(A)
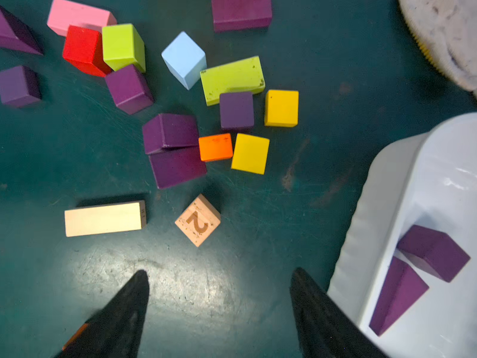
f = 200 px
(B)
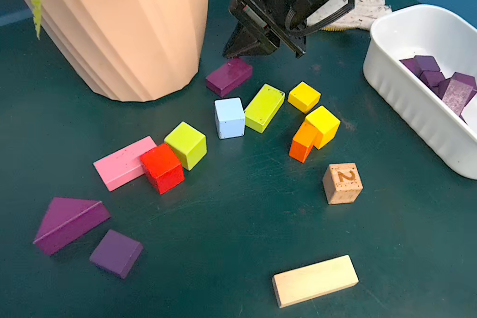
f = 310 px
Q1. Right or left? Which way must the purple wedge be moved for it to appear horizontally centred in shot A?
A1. left

